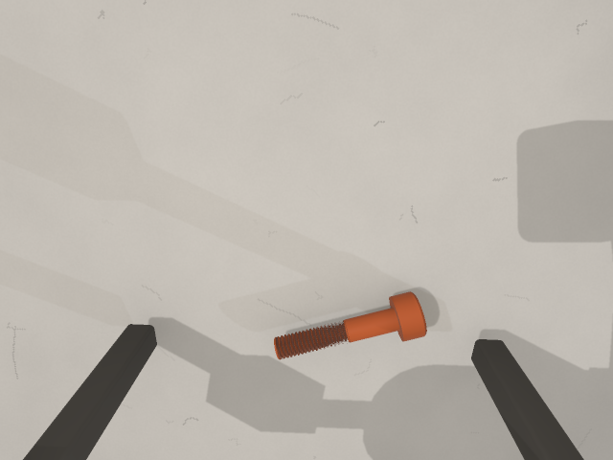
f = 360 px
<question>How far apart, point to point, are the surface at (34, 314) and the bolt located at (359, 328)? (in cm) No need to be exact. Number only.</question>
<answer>12</answer>
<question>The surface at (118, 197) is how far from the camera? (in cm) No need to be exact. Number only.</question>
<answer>12</answer>
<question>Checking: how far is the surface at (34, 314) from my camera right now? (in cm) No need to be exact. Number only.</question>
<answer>13</answer>
